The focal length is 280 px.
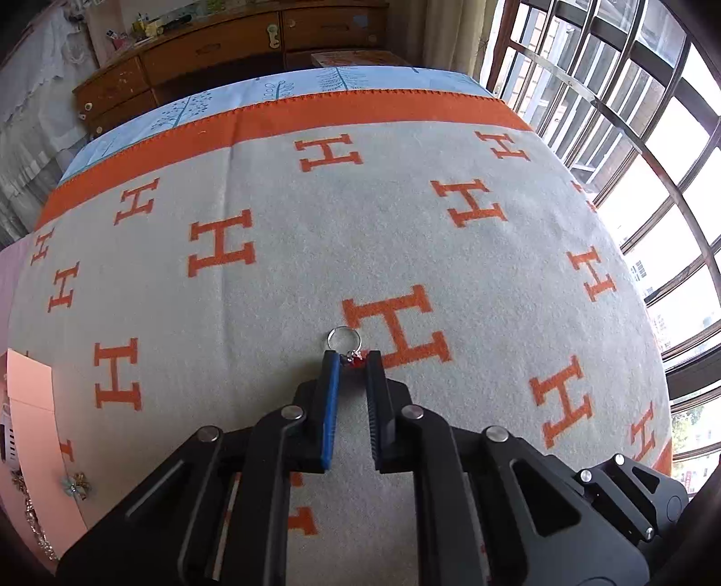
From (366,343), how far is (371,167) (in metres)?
0.130

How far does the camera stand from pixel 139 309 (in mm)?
136

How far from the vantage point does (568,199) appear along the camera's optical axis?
197mm

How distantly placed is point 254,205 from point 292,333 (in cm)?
9.3

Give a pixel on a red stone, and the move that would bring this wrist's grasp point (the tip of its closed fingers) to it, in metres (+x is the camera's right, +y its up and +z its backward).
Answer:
(345, 343), offset (-0.004, 0.005, -0.003)

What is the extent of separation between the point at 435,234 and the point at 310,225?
78 mm

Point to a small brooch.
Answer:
[77, 485]

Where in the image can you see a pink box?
(32, 406)

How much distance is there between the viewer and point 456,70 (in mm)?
445

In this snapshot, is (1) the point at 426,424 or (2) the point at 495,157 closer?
(1) the point at 426,424

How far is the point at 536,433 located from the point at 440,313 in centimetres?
9.2

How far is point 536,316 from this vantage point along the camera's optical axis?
5.61 inches

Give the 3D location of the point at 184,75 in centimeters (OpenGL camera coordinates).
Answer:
(-58.8, 71.7, -61.7)

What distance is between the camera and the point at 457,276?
15.3 cm

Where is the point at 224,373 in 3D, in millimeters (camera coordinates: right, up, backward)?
(-65, -46, -123)

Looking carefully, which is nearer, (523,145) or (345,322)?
(345,322)

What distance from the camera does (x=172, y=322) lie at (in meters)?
0.134

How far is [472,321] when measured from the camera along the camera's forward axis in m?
0.141

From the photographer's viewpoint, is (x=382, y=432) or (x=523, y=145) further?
(x=523, y=145)

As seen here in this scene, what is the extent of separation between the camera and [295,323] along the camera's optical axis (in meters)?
0.137
